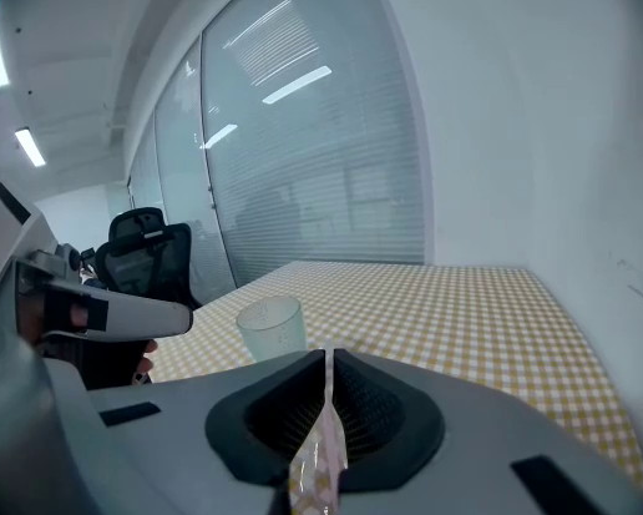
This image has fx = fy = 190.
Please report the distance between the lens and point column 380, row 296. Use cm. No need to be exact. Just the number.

39

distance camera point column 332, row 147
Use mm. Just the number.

573

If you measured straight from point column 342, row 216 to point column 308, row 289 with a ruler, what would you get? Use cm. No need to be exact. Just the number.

29

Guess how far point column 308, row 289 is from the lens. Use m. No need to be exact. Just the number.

0.49

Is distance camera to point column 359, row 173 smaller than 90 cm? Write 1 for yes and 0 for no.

1

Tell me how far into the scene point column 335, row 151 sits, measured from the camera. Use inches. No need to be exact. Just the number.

22

